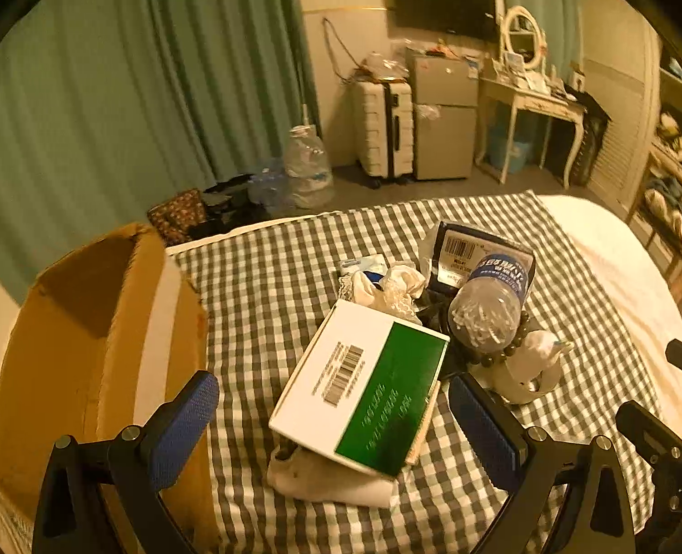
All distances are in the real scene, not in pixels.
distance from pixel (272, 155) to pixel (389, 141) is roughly 85 centimeters
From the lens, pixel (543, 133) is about 156 centimeters away.
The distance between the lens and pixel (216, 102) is 142 centimeters.
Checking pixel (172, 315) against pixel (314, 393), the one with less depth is pixel (314, 393).
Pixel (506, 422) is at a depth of 7 centimeters.
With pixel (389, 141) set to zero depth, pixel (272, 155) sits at 41 centimeters.
